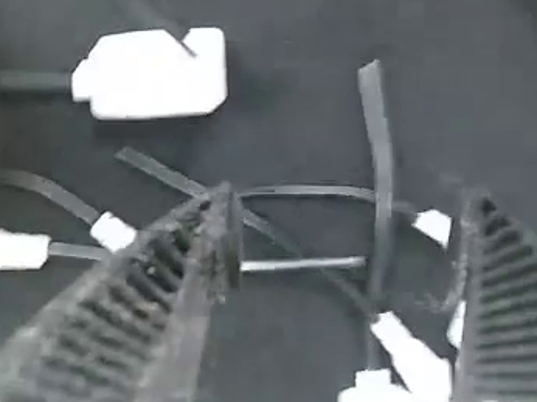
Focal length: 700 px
[request] How wide do my fingers need to spread to hold the white plug seen at 138,75 in meters? Tell me briefly.
[reply] roughly 0.034 meters
